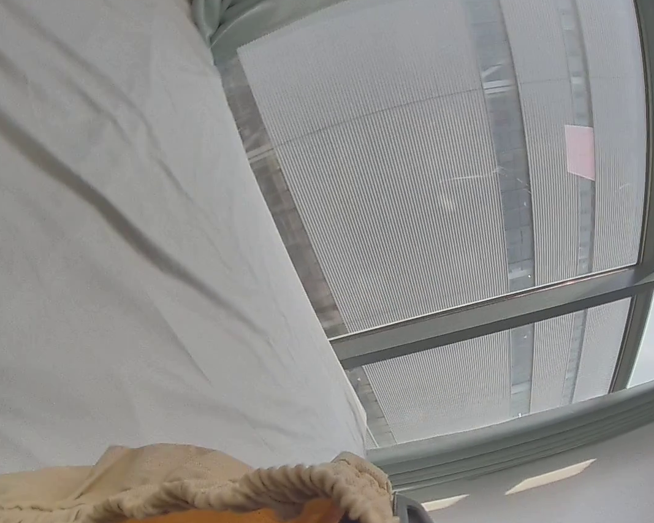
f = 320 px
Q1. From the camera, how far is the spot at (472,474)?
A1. approx. 151.6cm

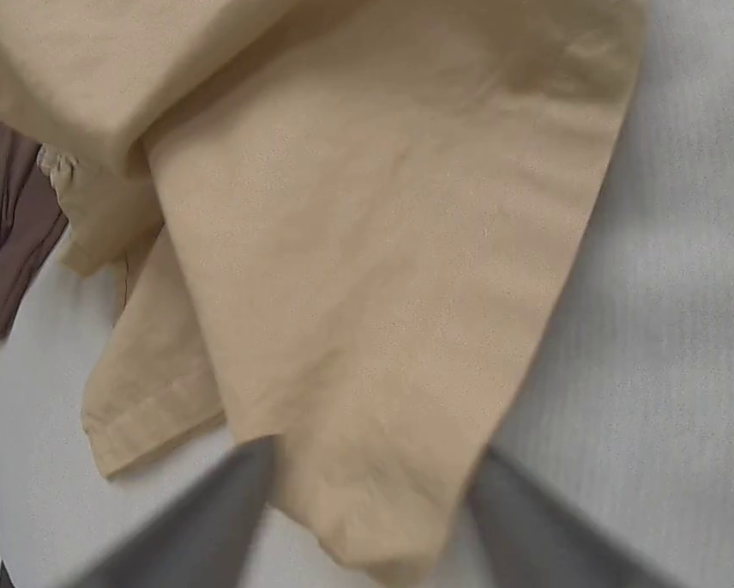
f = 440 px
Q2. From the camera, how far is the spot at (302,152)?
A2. approx. 10.2cm

